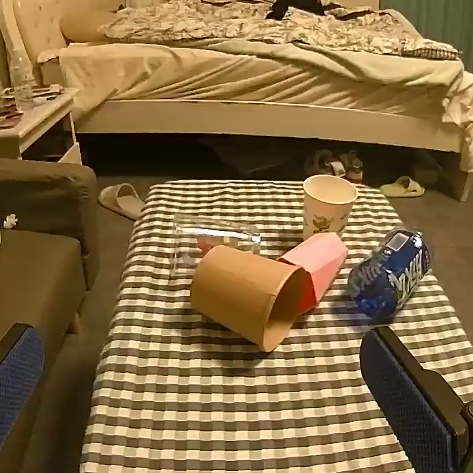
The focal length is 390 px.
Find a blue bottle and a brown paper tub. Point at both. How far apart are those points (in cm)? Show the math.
Blue bottle: pixel (380, 283), depth ~ 36.1 cm
Brown paper tub: pixel (244, 291), depth ~ 33.0 cm
Offset across the image ~ 14.6 cm
Depth offset = 36.1 - 33.0 = 3.1 cm
Distance = sqrt(offset across the image**2 + depth offset**2) = sqrt(14.6**2 + 3.1**2) = 14.9 cm
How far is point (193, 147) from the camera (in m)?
1.891
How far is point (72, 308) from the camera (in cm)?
85.7
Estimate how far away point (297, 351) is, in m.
0.355
